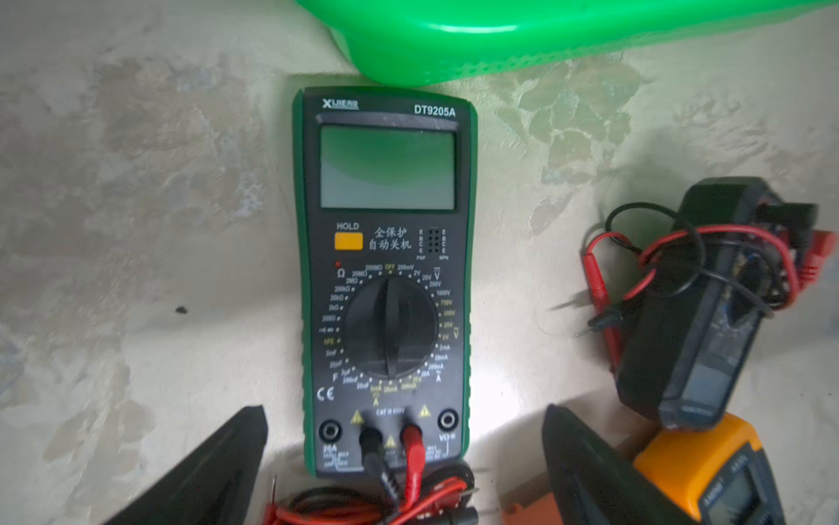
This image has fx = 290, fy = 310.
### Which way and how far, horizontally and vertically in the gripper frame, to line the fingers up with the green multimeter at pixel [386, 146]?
Shift 0.4in left and 2.7in up.

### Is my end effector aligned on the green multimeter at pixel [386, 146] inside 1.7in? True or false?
false

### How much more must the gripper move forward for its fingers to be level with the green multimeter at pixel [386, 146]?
Around 3.0in forward.

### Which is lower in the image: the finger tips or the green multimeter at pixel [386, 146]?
In the image, the finger tips appear lower than the green multimeter at pixel [386, 146].

